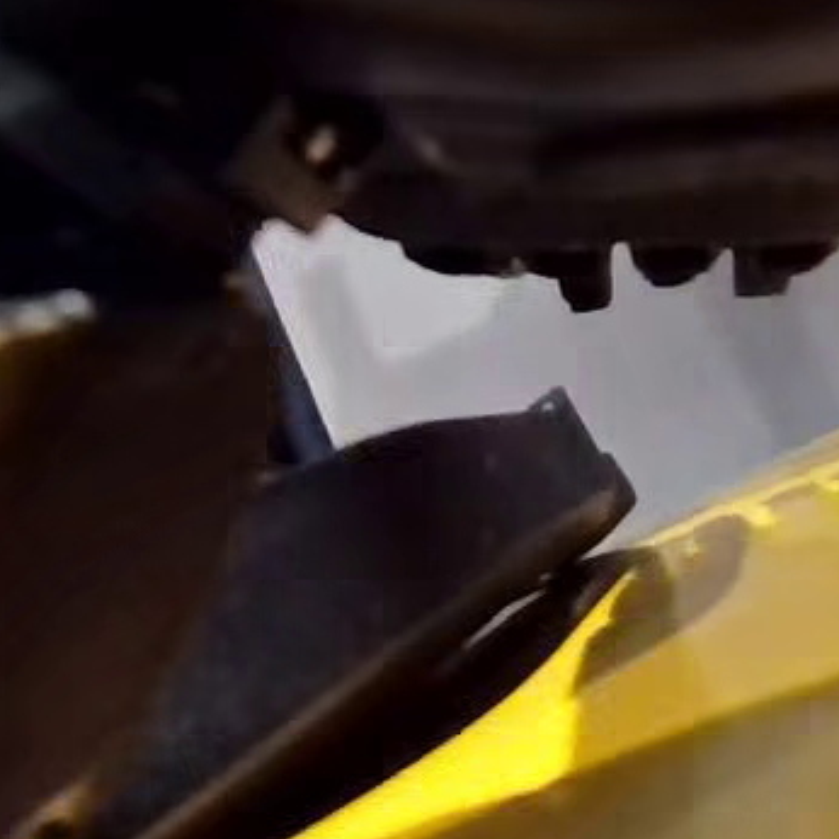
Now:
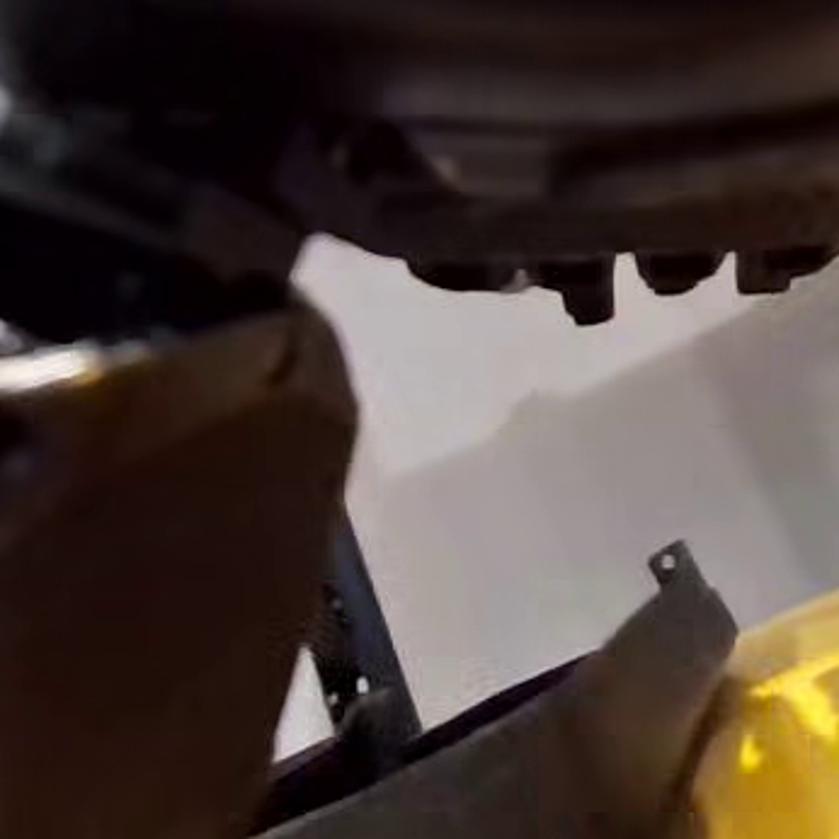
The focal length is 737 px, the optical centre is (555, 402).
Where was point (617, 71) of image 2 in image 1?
on the gripper
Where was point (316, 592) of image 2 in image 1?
on the gripper
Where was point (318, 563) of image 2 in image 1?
on the gripper
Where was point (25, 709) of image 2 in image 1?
on the gripper
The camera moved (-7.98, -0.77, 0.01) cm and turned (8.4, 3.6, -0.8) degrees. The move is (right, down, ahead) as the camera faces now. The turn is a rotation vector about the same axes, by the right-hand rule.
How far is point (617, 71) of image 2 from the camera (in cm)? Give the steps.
Same point in image 1: it moves with the camera, so can't triangulate
Depth ≈ 4.8 cm
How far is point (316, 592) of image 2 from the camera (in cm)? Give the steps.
Same point in image 1: it moves with the camera, so can't triangulate
Depth ≈ 6.1 cm
